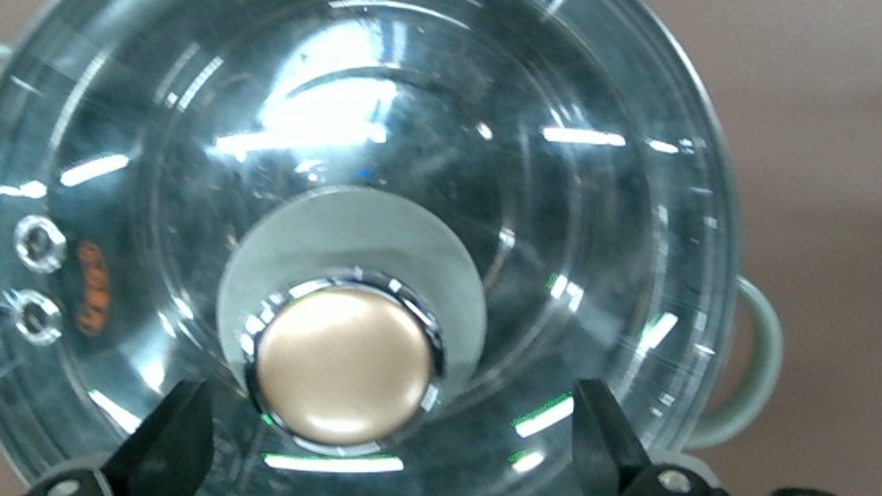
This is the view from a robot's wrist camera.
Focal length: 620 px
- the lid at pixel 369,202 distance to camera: 15.0 centimeters.
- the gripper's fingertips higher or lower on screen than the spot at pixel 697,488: Higher.
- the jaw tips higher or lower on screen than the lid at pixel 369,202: Lower.
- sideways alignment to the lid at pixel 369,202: 0.5 centimeters left.
